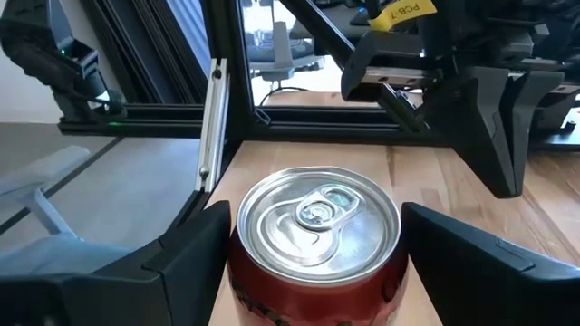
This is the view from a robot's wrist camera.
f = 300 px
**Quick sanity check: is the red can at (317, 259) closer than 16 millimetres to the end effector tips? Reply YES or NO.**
NO.

